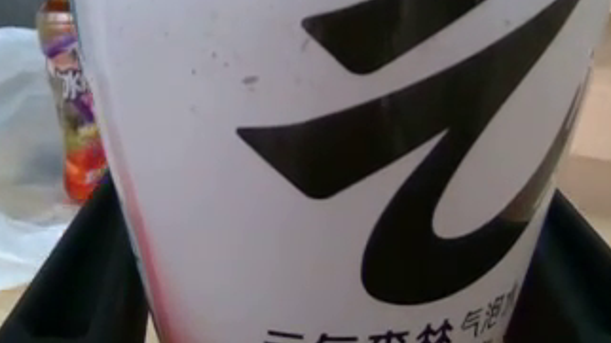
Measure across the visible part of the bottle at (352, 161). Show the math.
Actual size ~ 5.4 cm
Edges: (111, 161), (556, 161)
Size in the image = 556 - 111 = 445 px
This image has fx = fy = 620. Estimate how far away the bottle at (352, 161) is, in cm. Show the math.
Depth = focal length * actual size / size in the image = 620 * 5.4 / 445 = 7.5 cm
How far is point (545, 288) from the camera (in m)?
0.09
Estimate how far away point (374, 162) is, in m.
0.07
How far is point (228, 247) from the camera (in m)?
0.07
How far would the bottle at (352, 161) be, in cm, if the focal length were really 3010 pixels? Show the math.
Depth = focal length * actual size / size in the image = 3010 * 5.4 / 445 = 36.5 cm
